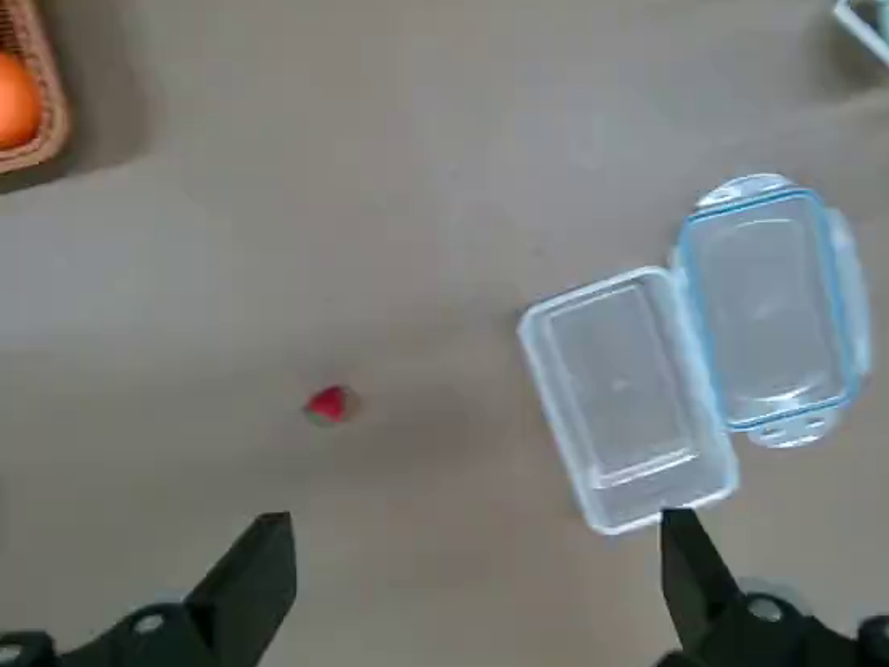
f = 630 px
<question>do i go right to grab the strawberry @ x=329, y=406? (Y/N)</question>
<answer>N.</answer>
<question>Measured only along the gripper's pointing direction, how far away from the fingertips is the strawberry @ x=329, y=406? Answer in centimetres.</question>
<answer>39.0</answer>
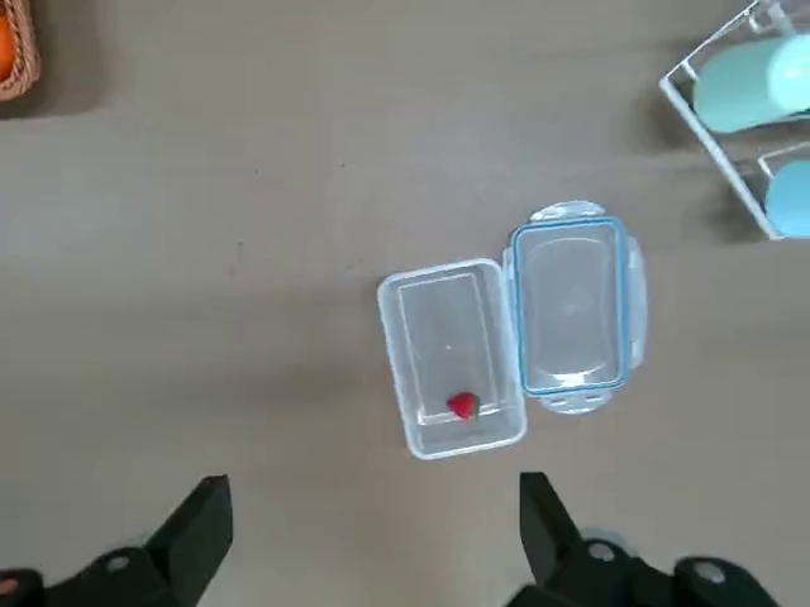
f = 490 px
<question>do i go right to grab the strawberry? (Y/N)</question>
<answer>Y.</answer>
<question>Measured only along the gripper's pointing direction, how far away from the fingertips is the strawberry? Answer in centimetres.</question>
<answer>40.4</answer>
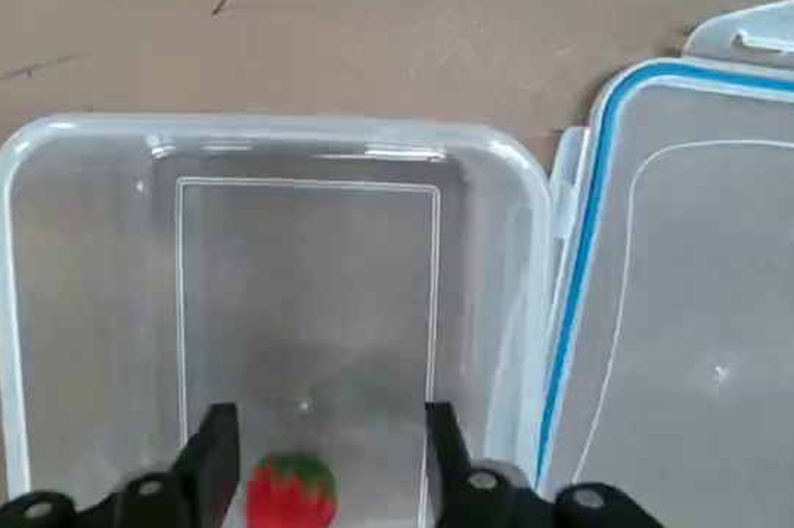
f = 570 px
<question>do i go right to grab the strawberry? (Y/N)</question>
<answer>N.</answer>
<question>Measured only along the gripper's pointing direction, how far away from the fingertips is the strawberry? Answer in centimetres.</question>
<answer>2.3</answer>
